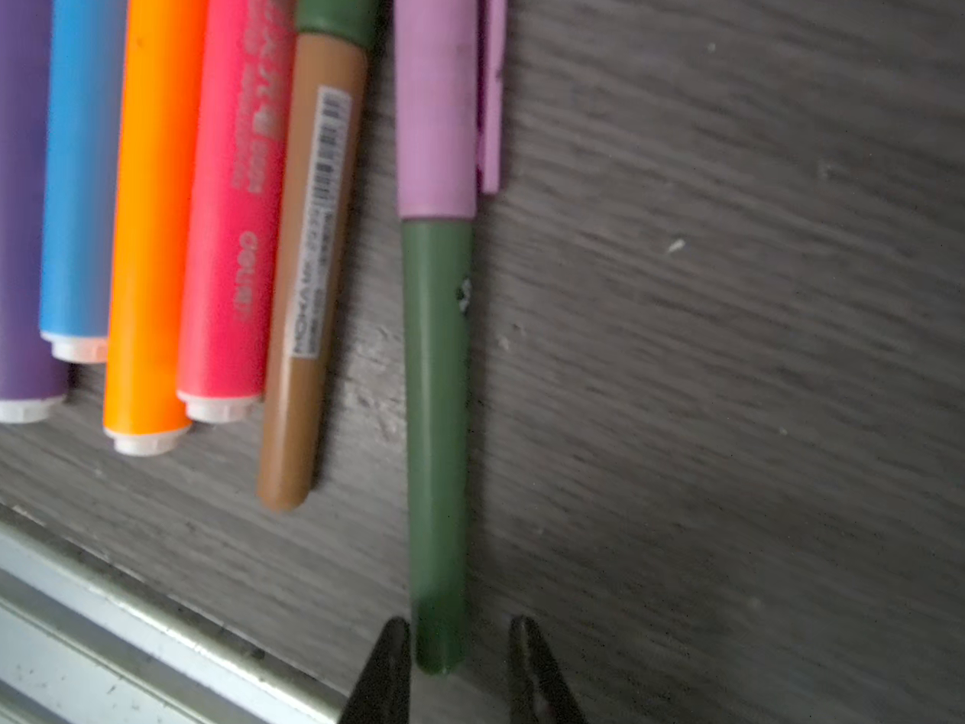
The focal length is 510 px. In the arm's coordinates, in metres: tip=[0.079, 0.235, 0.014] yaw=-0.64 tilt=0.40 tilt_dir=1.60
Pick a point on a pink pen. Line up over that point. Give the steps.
Pink pen: at (248, 21)
Going straight down, the gripper lands at: (476, 640)
Gap right in the picture ≈ -0.035 m
Gap up in the picture ≈ 0.099 m
Picture right, in the arm's axes = (cos(yaw), sin(yaw)) = (cos(-0.64), sin(-0.64)) = (0.802, -0.597)
Picture up, in the arm's axes = (-sin(yaw), cos(yaw)) = (0.597, 0.802)
Move = gap right × picture right + gap up × picture up = -0.035 × (0.802, -0.597) + 0.099 × (0.597, 0.802) = (0.031, 0.100) m
New position = tip + move = (0.079, 0.235) + (0.031, 0.100) = (0.110, 0.335) m
Length of the move = √(0.031² + 0.100²) = 0.105 m
Lined up to begin with (within 0.02 m)? 0.105 ≥ 0.02, so no
